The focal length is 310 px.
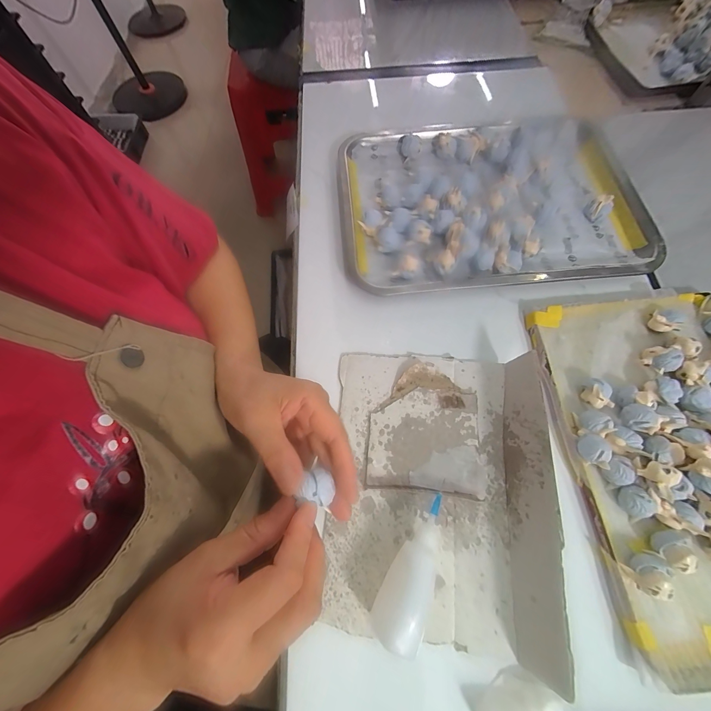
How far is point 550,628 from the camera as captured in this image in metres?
0.207

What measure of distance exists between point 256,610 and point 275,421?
10.1 centimetres

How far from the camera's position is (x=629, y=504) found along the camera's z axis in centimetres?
25.3

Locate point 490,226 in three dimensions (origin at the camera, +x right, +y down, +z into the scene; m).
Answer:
(0.157, -0.150, 0.357)

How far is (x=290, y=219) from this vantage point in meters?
0.420

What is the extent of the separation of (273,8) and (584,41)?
0.763 m

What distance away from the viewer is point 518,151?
1.310ft

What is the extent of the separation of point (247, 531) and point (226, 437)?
0.083 m

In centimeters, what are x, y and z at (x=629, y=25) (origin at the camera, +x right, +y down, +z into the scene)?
(48.3, -58.0, 53.9)

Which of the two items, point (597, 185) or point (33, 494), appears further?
point (597, 185)

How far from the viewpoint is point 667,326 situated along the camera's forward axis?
310 mm

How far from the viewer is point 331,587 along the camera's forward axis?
24.9 cm

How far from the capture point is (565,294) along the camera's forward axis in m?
0.341

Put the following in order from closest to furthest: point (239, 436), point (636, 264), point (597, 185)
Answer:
point (239, 436), point (636, 264), point (597, 185)

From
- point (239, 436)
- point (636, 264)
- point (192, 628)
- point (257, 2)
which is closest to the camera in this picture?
point (192, 628)

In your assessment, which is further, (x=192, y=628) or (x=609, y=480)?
(x=609, y=480)

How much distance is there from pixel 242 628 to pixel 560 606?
20.3 centimetres

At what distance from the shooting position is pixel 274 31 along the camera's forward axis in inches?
33.63

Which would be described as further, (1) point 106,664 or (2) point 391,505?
(2) point 391,505

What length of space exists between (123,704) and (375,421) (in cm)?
23.0

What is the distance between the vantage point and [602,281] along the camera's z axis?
13.31 inches

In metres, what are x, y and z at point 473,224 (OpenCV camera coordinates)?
(0.137, -0.152, 0.356)

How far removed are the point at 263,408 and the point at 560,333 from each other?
0.307m
